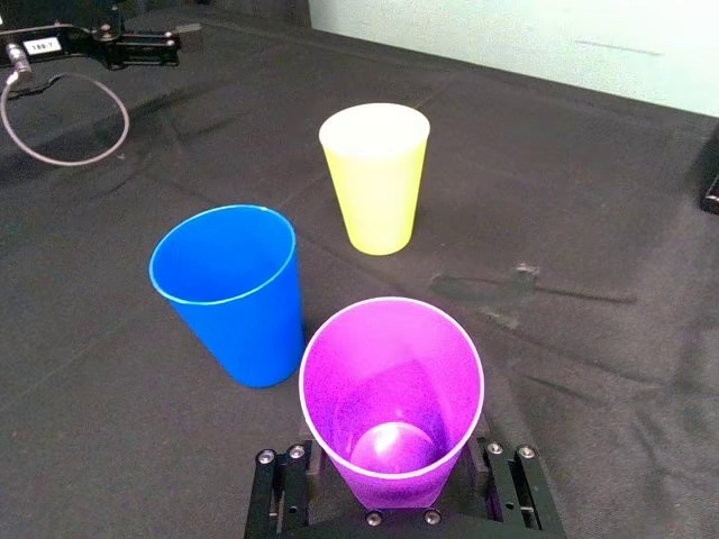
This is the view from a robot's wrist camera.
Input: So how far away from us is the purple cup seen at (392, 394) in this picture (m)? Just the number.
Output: 0.189
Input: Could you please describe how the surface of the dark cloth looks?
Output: The dark cloth is mostly plain, with some creases and a darker patch on it.
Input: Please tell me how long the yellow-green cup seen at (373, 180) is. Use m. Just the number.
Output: 0.094
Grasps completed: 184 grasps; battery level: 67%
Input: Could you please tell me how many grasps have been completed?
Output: 184 grasps
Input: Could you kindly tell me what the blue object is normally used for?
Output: It is normally used for holding drinks.
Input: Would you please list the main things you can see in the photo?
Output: I can see three cups, a dark cloth, a pale wall, a cable and some black mechanical parts.
